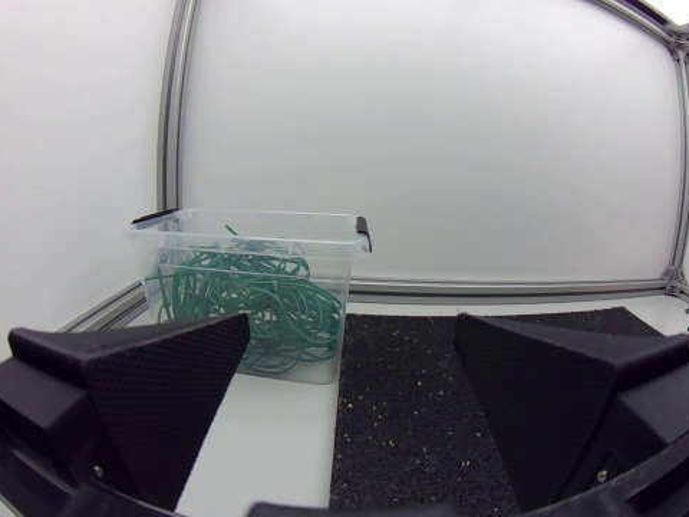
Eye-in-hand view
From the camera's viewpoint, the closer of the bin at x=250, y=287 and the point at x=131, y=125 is the bin at x=250, y=287.
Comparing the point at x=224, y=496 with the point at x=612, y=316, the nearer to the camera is the point at x=224, y=496.
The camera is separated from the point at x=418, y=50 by 52.2 centimeters.
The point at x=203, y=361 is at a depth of 7.7 centimeters.
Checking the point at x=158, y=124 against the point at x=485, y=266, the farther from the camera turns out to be the point at x=485, y=266.
